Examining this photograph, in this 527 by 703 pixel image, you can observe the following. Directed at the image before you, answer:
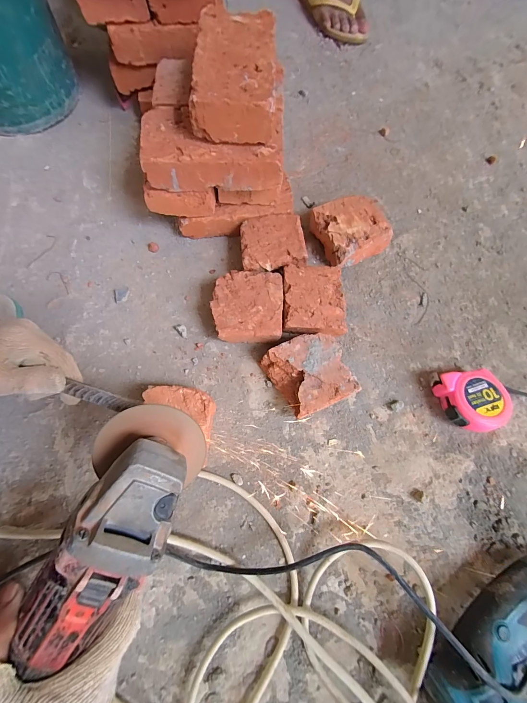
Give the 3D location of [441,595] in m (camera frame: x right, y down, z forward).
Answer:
(0.225, 0.307, 0.382)

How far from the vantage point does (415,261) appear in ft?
1.715

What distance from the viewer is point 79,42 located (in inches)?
26.17

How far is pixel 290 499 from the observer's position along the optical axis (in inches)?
16.26

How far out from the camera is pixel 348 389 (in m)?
0.412

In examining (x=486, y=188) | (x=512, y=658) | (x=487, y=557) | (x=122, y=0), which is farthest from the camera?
(x=486, y=188)

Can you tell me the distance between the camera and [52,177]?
558mm

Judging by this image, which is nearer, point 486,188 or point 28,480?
point 28,480

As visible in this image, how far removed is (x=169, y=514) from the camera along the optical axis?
0.722 feet

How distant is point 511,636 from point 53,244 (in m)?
0.814

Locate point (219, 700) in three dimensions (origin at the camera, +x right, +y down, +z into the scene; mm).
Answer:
(-49, 393, 342)

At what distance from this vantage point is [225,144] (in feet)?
1.296

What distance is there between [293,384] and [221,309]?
150mm

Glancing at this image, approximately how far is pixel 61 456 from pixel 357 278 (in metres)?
0.519

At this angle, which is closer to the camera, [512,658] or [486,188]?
[512,658]

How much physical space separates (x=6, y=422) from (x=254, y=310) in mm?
383

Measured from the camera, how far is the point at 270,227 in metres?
0.486

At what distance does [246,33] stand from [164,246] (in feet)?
0.996

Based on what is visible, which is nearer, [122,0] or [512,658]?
[512,658]

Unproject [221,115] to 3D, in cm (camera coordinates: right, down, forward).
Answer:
(-5.0, -27.9, 35.9)

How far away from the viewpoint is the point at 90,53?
0.636 meters

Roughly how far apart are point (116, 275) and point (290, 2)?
758mm

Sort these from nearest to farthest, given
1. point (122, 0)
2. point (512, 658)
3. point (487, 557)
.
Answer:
point (512, 658)
point (487, 557)
point (122, 0)
